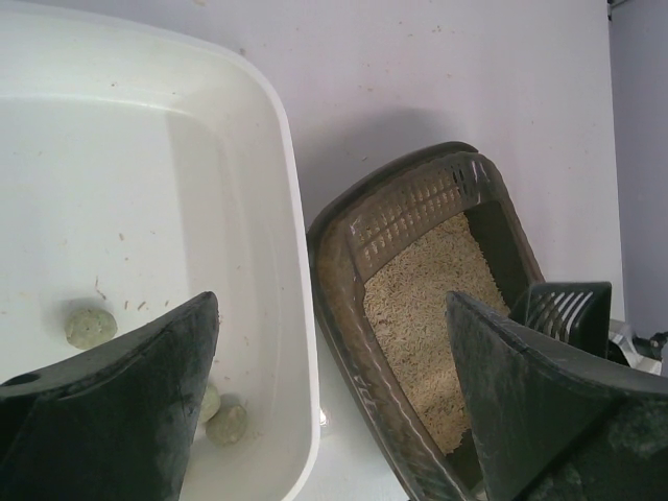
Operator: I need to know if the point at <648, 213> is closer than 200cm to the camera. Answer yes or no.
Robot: yes
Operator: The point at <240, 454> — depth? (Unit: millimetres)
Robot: Roughly 346mm from the viewpoint.
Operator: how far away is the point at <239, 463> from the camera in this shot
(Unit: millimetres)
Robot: Somewhere near 341mm.
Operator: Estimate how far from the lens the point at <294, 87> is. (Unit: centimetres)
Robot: Depth: 39.7cm.
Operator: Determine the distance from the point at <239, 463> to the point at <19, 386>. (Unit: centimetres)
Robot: It comes to 31.5cm.
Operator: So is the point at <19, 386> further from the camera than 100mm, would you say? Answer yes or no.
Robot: no
